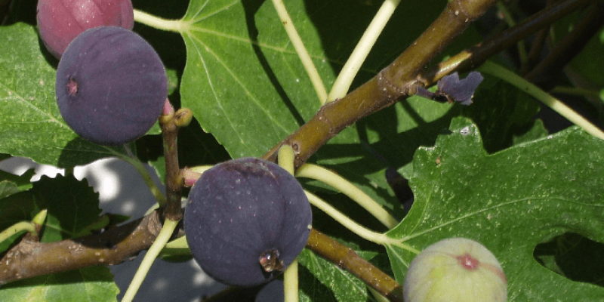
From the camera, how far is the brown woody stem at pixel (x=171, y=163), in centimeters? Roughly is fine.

33 cm

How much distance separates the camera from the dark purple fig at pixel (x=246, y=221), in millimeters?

297 mm

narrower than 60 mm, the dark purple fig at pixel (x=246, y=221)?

yes

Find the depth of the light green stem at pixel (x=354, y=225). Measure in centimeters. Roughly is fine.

36 cm

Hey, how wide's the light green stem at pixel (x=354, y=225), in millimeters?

4 mm

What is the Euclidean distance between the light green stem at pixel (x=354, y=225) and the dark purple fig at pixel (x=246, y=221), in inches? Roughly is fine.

3 in

